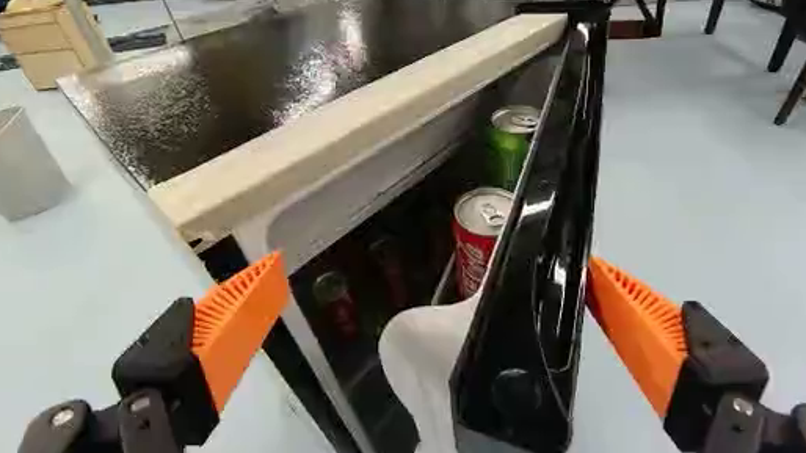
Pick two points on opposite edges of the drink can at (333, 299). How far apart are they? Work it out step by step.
Real size ≈ 9.2 cm
Edges: (325, 274), (346, 338)
Size in pixels = √((346 − 325)² + (338 − 274)²) = 67 px
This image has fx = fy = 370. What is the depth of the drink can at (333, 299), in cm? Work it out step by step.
Depth = focal length × real size / size in pixels = 370 × 9.2 / 67 = 50.8 cm
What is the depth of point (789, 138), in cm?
158.0
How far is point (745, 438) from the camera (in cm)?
9.4
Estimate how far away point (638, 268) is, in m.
1.097
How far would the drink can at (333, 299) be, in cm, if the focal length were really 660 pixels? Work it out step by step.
Depth = focal length × real size / size in pixels = 660 × 9.2 / 67 = 90.6 cm
